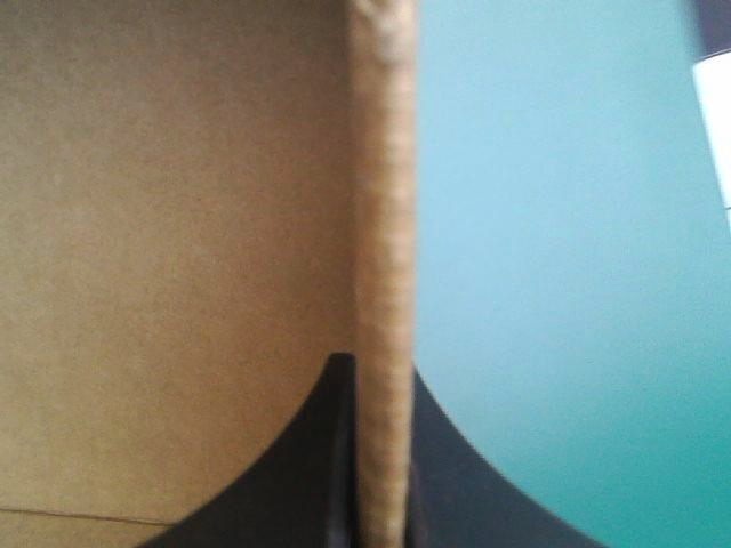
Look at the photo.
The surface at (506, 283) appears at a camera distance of 325 millimeters.
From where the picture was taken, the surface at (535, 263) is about 328 millimeters away.
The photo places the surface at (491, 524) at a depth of 64 millimeters.
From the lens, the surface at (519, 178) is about 331 millimeters away.
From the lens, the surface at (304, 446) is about 83 millimeters away.
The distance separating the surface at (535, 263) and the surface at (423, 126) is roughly 103 millimeters.
